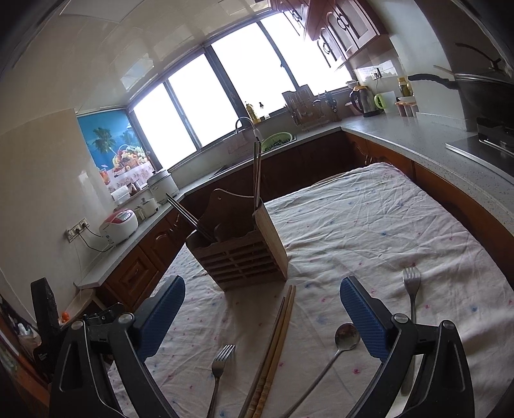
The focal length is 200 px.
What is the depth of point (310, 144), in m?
1.319
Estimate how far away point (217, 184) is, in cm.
158.3
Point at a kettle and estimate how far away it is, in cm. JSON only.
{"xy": [363, 99], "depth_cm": 111.6}
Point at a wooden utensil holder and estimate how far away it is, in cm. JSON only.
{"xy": [249, 253], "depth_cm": 32.5}
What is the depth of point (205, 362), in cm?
24.7
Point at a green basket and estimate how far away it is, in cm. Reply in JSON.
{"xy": [284, 137], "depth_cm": 163.3}
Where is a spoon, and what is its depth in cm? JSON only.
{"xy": [347, 337], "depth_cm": 19.2}
